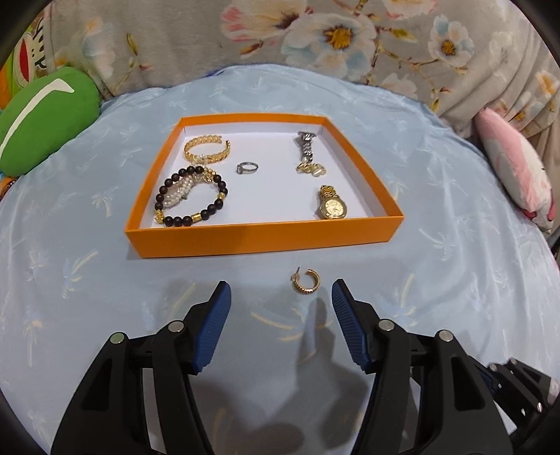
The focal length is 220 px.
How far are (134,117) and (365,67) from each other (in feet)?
1.73

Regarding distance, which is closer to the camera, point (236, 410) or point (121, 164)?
point (236, 410)

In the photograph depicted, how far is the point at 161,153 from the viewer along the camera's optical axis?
0.18 metres

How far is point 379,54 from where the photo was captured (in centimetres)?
35.3

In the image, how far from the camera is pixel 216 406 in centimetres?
8.3

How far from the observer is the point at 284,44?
354 mm

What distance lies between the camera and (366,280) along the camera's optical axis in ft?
0.48

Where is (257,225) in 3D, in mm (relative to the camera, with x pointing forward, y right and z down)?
(133, -14, -1)

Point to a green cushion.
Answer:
[45, 119]

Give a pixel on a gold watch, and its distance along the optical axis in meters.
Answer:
[332, 207], 0.178 meters

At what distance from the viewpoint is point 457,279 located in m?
0.15

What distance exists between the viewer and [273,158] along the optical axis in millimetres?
242

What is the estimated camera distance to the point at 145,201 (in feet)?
0.49

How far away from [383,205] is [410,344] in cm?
14.0

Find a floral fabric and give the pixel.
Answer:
(315, 39)

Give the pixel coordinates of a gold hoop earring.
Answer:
(307, 281)

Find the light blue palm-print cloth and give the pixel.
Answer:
[455,280]

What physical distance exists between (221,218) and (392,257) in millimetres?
147

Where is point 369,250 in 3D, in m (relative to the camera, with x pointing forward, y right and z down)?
(0.166, 0.073, 0.019)

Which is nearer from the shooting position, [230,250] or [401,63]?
[230,250]

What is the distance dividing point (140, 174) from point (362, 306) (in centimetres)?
25.2

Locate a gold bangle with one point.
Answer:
(207, 149)

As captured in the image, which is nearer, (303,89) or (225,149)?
(225,149)
